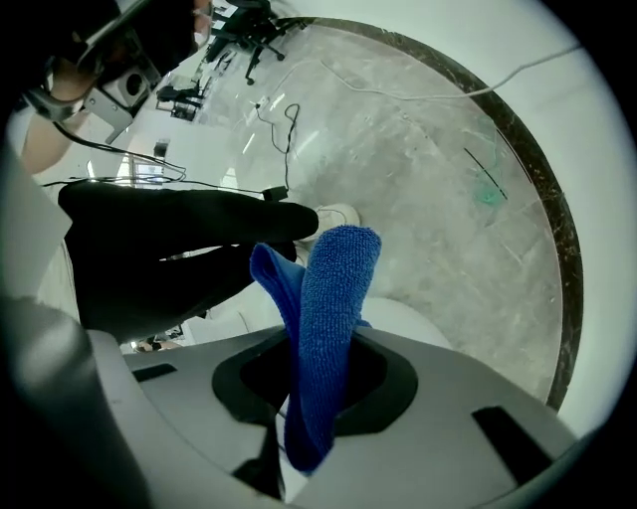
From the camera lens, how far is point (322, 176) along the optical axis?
530mm

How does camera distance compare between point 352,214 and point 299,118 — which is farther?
point 299,118

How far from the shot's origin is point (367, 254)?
8.5 cm

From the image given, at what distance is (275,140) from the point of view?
68.9 centimetres

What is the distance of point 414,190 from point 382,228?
0.139 metres

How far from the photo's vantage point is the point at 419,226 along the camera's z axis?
35.7 centimetres

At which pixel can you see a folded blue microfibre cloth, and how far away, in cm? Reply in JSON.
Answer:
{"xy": [333, 297], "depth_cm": 7.7}

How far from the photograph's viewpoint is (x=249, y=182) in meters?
0.868

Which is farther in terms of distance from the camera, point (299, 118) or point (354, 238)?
point (299, 118)

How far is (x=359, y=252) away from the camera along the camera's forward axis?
0.085 meters

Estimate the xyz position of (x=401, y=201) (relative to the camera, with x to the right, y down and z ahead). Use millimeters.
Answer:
(229, -143, 379)

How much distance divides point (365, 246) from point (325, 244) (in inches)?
0.93

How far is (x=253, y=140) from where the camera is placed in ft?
2.716

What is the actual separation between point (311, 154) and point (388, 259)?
50.3 centimetres

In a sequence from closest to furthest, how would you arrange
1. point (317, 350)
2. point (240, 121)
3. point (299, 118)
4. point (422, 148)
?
point (317, 350) → point (422, 148) → point (299, 118) → point (240, 121)

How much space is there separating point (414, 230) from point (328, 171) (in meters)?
0.355

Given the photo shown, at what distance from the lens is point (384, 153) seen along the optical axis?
0.384 meters

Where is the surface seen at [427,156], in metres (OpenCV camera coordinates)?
(0.290, -0.259, 0.314)
